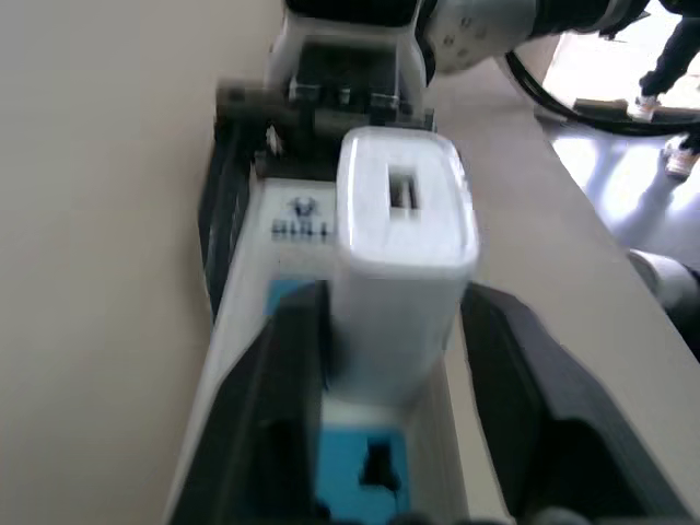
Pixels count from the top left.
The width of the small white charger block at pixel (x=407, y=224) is 1.0 inches.
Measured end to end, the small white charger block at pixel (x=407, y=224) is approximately 2.4 inches.
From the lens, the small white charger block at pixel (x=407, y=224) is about 3.1 inches away.
